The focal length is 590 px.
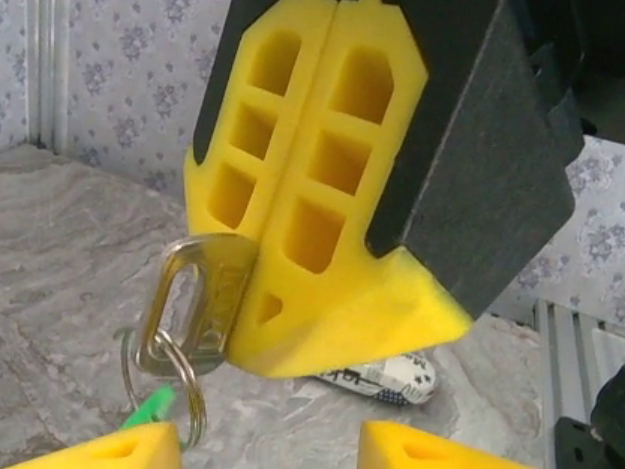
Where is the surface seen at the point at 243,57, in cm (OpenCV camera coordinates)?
(-1.2, -3.1, 10.2)

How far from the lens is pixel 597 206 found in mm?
688

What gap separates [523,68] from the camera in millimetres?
84

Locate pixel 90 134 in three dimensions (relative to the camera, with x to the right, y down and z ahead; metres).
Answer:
(-0.333, -0.151, 0.855)

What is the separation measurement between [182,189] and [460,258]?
788mm

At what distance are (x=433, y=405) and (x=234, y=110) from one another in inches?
19.21

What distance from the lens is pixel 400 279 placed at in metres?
0.083

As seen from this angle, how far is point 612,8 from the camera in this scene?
0.317ft

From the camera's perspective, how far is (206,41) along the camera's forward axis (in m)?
0.744

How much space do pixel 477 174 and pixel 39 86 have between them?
86.6 cm

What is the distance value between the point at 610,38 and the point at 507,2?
3.7 centimetres

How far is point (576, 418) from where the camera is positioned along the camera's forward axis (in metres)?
0.573

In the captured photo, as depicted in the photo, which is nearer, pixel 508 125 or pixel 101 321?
pixel 508 125

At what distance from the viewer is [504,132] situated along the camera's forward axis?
0.087 m

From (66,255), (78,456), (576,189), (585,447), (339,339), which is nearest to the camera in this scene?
(78,456)

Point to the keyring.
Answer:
(167, 360)

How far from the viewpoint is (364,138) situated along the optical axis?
8.5 centimetres

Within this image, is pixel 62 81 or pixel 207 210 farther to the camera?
pixel 62 81
